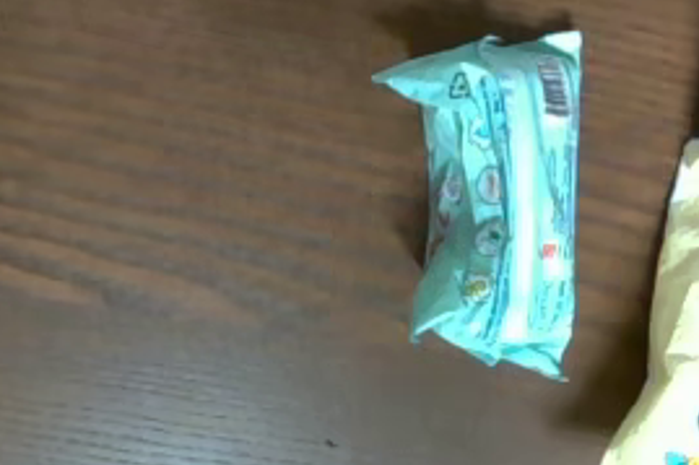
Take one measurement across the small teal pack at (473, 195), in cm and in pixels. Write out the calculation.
Physical size: about 10.6 cm
Edge pixels: (469, 352), (478, 43)
Size in the image = sqrt((478 - 469)^2 + (352 - 43)^2) = 309 px
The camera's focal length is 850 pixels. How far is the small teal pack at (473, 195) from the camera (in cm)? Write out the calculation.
Distance = focal length * physical size / size in the image = 850 * 10.6 / 309 = 29.2 cm
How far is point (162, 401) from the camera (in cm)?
31.1
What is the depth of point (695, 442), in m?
0.272
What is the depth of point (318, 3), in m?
0.323
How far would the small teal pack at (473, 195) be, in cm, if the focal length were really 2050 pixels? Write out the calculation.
Distance = focal length * physical size / size in the image = 2050 * 10.6 / 309 = 70.3 cm
